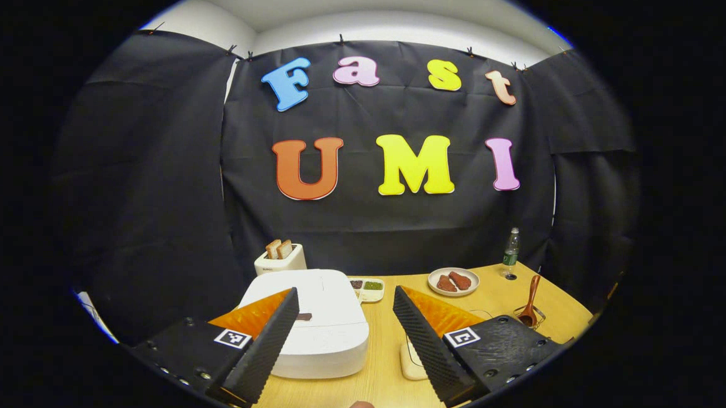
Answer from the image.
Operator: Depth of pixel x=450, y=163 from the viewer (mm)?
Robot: 817 millimetres.
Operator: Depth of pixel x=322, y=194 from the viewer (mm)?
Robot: 807 millimetres.
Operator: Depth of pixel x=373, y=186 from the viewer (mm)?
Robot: 822 millimetres.
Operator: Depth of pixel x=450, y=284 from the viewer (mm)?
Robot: 601 millimetres.
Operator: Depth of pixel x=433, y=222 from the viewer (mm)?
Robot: 823 millimetres.
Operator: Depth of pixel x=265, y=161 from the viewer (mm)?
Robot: 779 millimetres.
